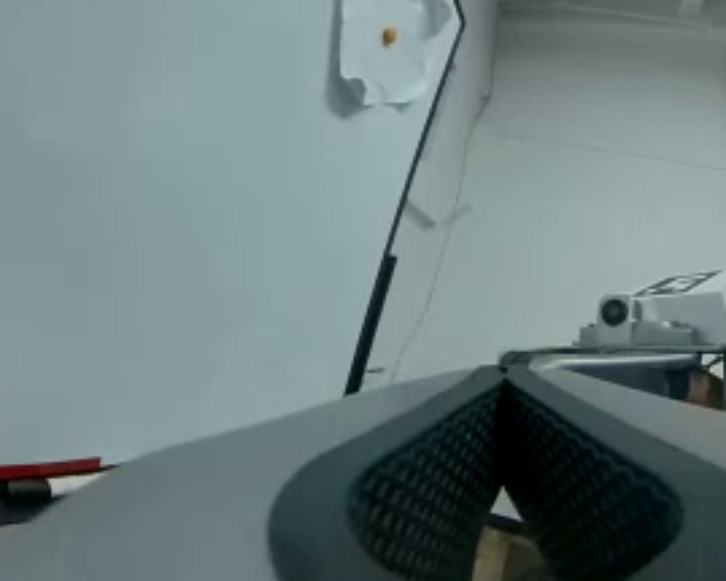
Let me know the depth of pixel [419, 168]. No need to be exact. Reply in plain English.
About 1.8 m.
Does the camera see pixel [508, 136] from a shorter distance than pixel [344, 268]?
nope
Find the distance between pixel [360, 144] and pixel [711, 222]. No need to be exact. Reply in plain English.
It's about 2.1 m.
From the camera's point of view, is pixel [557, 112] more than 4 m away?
nope
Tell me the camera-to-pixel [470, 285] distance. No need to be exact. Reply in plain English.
Pixel [470, 285] sits about 2.2 m away.
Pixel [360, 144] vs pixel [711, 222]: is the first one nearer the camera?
yep
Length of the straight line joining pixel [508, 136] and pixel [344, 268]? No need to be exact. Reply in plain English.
It comes to 1.9 m.
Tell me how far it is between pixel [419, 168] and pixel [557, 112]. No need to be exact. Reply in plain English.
Estimated: 1.0 m.
